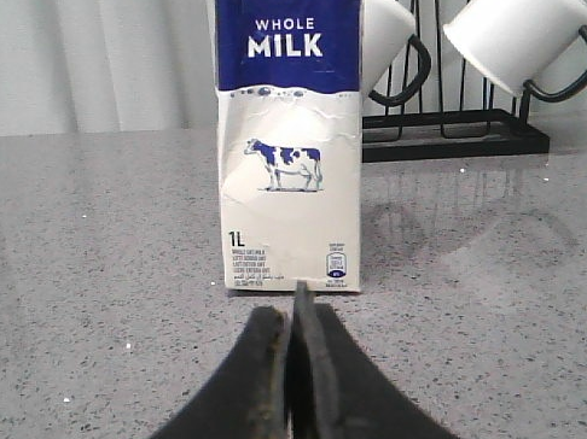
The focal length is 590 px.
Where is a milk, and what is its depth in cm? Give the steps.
Location: (290, 128)
Edges: (219, 119), (360, 119)
Apparent size = 360 - 219 = 141 px
Physical size ~ 6.9 cm
Depth = focal length * physical size / apparent size = 590 * 6.9 / 141 = 28.9 cm
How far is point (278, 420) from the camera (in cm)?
7.8
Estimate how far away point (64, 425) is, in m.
0.240
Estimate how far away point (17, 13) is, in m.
0.669
